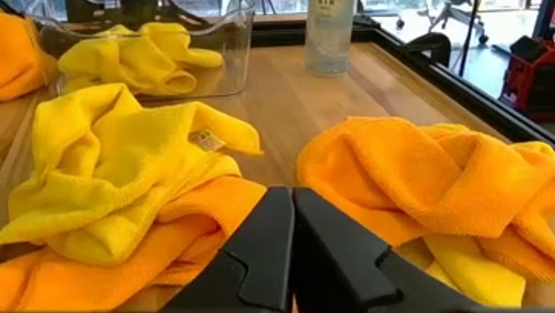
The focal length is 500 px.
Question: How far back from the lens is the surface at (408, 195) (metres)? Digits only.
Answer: 0.35

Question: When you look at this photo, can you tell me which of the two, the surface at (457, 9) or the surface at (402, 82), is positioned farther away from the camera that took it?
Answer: surface at (457, 9)

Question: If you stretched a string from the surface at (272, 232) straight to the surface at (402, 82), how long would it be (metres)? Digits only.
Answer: 0.61

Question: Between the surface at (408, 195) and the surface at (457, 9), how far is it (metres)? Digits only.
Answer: 3.53

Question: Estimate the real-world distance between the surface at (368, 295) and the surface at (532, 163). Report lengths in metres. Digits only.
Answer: 0.35

